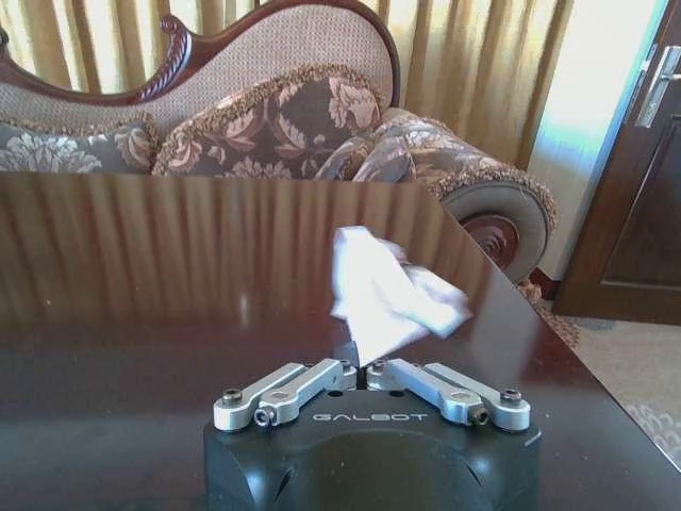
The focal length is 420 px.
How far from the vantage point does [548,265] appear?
177.4 centimetres

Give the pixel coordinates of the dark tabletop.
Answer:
[161, 319]

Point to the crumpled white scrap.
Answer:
(389, 298)

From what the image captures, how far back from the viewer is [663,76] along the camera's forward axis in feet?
4.188

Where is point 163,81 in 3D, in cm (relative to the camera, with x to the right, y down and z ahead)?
(-61.0, -62.6, 146.4)

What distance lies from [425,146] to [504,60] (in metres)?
1.413

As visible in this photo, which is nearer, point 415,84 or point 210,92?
point 210,92

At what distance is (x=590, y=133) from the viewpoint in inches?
61.15

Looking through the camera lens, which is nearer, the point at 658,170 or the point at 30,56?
the point at 658,170

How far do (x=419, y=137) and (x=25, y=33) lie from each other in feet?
5.882

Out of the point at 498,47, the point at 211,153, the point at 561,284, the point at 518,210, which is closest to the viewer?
the point at 518,210

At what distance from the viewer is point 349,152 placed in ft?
3.573

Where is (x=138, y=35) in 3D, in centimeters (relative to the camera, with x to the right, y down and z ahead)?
(-87.6, -99.0, 183.5)

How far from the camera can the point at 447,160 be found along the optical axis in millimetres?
944

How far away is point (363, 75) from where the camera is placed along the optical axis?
133.8cm

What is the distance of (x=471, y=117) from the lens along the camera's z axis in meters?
2.198

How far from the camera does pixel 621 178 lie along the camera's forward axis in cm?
143.8

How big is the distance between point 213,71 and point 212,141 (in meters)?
0.326

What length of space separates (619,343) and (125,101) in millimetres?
2014
